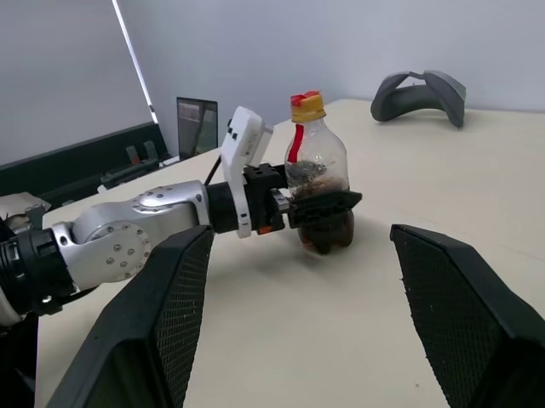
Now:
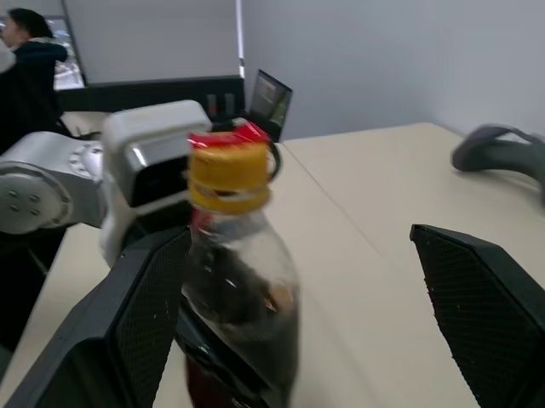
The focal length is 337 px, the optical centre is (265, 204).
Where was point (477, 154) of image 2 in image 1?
[389, 103]
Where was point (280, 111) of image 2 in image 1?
[208, 127]
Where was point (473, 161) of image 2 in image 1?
[388, 110]
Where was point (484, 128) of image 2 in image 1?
[388, 79]
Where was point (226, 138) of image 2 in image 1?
moved
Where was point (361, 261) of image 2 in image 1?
hidden
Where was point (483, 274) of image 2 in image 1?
on the gripper
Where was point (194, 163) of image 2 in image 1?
moved
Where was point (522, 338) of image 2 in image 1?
on the gripper
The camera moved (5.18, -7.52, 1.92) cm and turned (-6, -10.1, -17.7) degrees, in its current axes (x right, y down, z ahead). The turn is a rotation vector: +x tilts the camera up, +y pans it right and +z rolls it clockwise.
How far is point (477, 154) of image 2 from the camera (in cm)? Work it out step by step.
In image 1: (389, 103)
Lens distortion: small
Without the rotation = (389, 103) rotated by (6, 10.1, 17.7) degrees = (502, 111)
Parallax in y = 111 - 154 = -43 px
Pixels from centre = 111 - 204 = -93 px
Depth = (focal length · move down - pixels from centre · move ahead) / parallax = (337 · (-7.52) - (-93) · 1.92) / (-43) = (-2534.24 - (-178.56)) / (-43) = -2355.68 / (-43) = 54.8 cm
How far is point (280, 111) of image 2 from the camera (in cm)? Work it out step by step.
In image 1: (208, 127)
Lens distortion: small
Without the rotation = (208, 127) rotated by (6, 10.1, 17.7) degrees = (298, 85)
Parallax in y = 85 - 111 = -26 px
Pixels from centre = 85 - 204 = -119 px
Depth = (focal length · move down - pixels from centre · move ahead) / parallax = (337 · (-7.52) - (-119) · 1.92) / (-26) = (-2534.24 - (-228.48)) / (-26) = -2305.76 / (-26) = 88.7 cm
